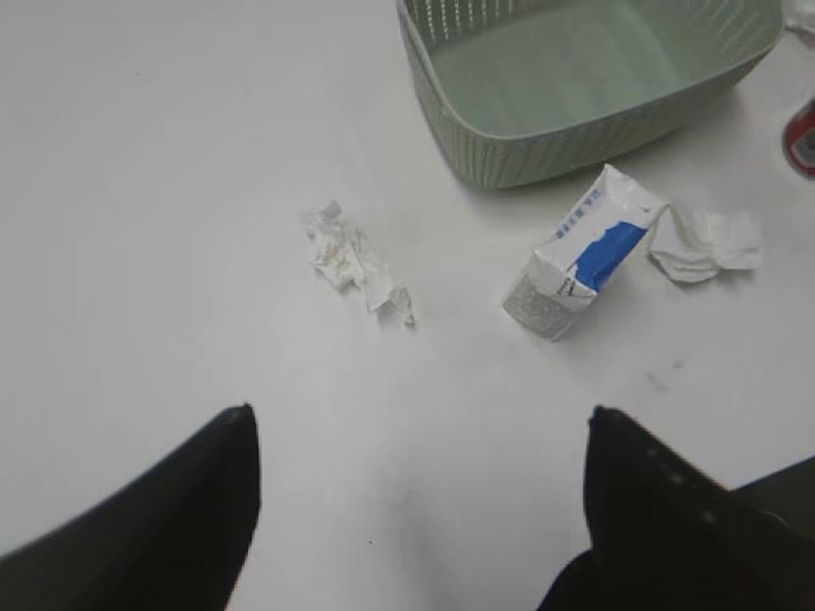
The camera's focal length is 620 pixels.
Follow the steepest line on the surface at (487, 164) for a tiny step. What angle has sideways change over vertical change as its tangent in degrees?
9
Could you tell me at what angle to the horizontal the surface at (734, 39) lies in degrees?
88
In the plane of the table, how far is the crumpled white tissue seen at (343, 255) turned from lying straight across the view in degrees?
44
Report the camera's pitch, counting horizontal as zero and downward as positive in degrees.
74
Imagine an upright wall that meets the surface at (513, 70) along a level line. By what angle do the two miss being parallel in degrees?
89
